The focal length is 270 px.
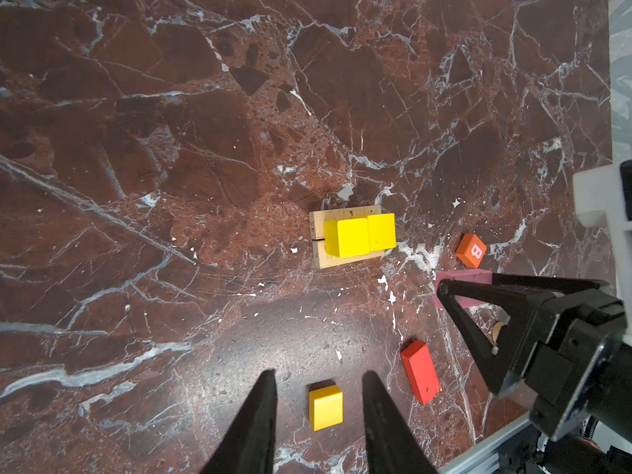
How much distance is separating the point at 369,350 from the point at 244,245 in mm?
172

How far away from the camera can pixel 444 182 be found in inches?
12.77

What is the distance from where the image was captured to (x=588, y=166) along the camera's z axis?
444 millimetres

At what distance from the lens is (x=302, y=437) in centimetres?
26.6

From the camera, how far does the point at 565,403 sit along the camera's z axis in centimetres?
13.3

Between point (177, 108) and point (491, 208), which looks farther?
point (491, 208)

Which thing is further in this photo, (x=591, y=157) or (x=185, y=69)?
(x=591, y=157)

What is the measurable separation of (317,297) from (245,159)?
14.0 cm

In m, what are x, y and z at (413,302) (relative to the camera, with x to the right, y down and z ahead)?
(0.116, 0.073, 0.312)

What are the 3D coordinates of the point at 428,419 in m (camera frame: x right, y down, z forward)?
(0.141, 0.212, 0.327)

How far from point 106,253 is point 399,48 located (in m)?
0.339

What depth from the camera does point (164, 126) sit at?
0.705ft

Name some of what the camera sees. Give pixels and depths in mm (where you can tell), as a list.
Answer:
- orange cube [471,251]: 324 mm
- pink brick [463,275]
- red brick [420,371]: 300 mm

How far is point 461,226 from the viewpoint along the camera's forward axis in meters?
0.337

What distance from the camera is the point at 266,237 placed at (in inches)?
9.71

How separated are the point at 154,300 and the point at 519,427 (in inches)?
19.96

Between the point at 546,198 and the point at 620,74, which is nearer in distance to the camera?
the point at 546,198

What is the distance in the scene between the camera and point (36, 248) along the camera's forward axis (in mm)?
190
